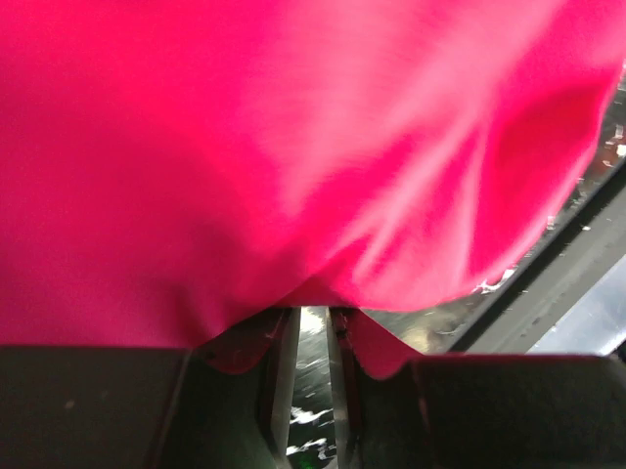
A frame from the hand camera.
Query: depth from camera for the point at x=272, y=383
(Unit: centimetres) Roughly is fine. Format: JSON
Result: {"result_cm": 7}
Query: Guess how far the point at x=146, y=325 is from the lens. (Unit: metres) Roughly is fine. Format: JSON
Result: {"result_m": 0.11}
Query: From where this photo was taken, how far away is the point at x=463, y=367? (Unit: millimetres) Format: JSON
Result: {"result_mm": 33}
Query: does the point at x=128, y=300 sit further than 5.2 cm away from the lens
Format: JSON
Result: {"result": true}
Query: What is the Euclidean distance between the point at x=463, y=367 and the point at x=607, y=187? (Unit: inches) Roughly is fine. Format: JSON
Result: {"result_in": 12}
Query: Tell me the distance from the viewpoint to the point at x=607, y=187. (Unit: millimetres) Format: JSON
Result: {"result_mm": 258}
